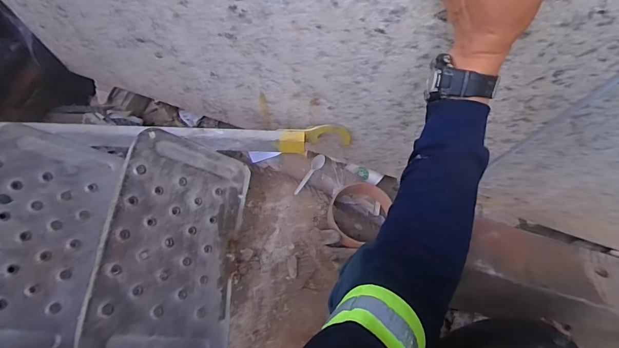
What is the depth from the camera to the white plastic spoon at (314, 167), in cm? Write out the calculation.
Opposite edges: (320, 154), (297, 194)
Real size across the view ~ 12.8 cm
Size in the image = sqrt((320 - 297)**2 + (194 - 154)**2) = 46 px
Focal length ~ 350 px
Depth = focal length * real size / size in the image = 350 * 12.8 / 46 = 97.4 cm
